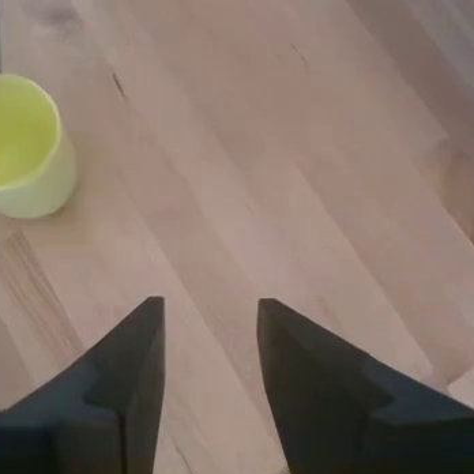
Q: Teleop check — nudging the hand 20 centimetres forward, would it still be short of the yellow-green mug located at 3,150? (yes/no)
A: yes
Q: Does the end effector need a leftward or rightward shift to align with the yellow-green mug located at 3,150?
A: left
